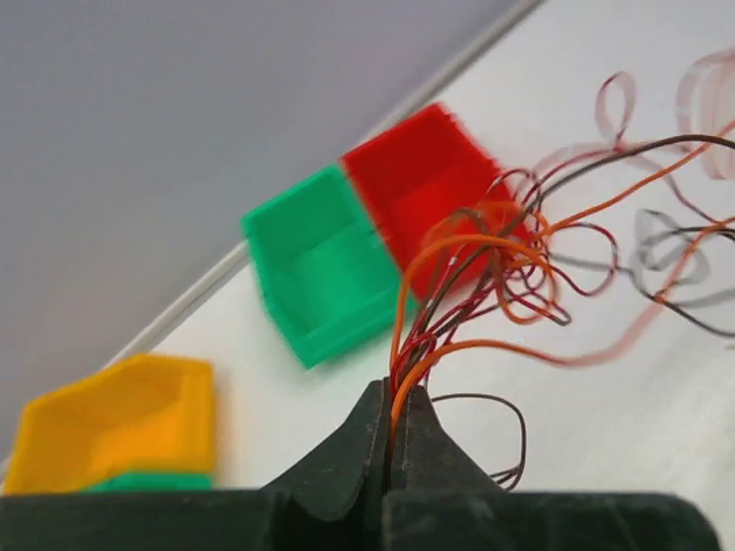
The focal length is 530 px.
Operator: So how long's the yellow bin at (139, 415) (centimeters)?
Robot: 18.4cm.
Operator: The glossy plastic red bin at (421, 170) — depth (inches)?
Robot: 22.8in.
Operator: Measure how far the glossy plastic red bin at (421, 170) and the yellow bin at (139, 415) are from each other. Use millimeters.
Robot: 397mm.
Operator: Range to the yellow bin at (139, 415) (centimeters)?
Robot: 55.6cm.
